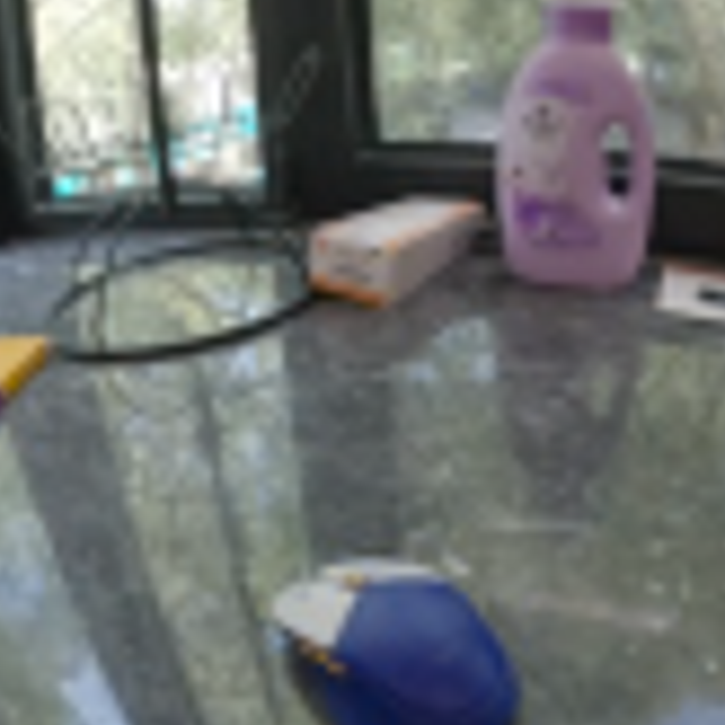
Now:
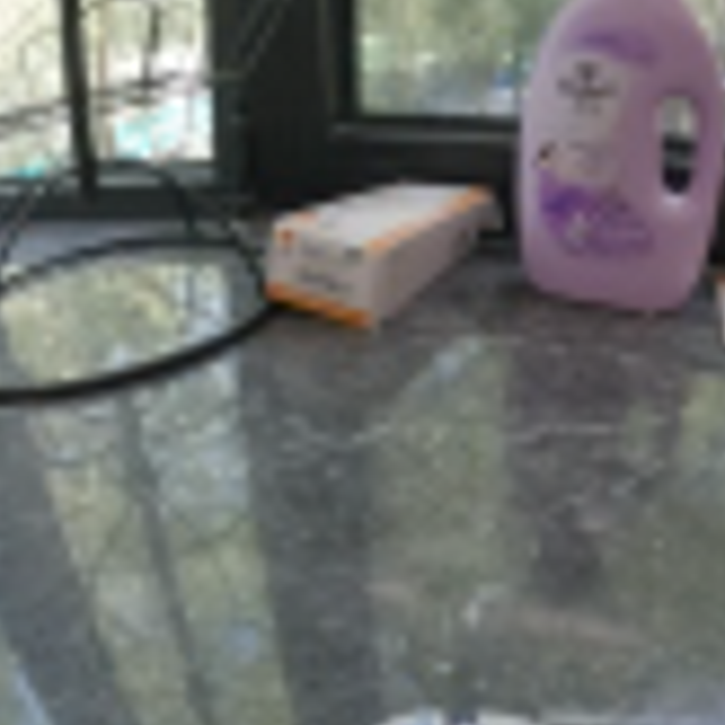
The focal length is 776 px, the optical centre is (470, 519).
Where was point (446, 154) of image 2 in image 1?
[445, 175]
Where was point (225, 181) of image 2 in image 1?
[274, 198]
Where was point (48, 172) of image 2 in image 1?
[118, 189]
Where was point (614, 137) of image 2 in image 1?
[565, 159]
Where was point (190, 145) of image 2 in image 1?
[241, 168]
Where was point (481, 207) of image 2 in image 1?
[473, 215]
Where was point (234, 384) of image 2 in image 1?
[287, 346]
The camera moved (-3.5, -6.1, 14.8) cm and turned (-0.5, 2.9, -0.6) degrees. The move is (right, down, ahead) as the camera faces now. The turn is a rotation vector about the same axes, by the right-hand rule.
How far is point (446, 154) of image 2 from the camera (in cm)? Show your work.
In image 1: (445, 175)
Lens distortion: too large to triangulate
Depth by eye ≈ 53.9 cm
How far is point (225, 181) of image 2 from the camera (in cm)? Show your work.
In image 1: (274, 198)
Lens distortion: too large to triangulate
Depth by eye ≈ 59.3 cm
